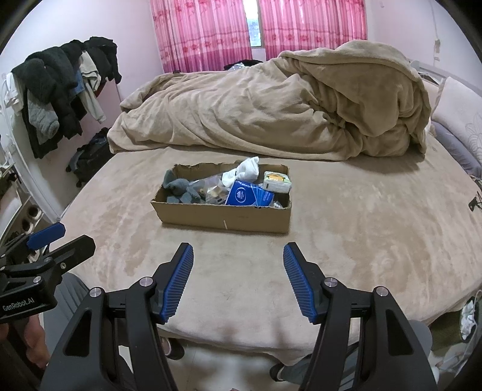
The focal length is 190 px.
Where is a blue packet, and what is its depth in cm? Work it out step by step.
Position in the image: (243, 194)
Opposite edges: (229, 192), (273, 196)
Apparent span = √((273 − 229)² + (196 − 192)²) = 44 px
True span ≈ 7.5 cm
Distance from the camera = focal length × true span / apparent span = 190 × 7.5 / 44 = 32.4 cm
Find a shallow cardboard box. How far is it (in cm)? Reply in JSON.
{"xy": [256, 219], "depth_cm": 29.7}
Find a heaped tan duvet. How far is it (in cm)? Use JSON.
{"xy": [348, 101], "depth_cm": 38.6}
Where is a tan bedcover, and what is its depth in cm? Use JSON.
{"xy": [394, 223], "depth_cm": 29.5}
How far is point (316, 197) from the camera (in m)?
0.38
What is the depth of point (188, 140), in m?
0.56
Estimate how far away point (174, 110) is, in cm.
54.2
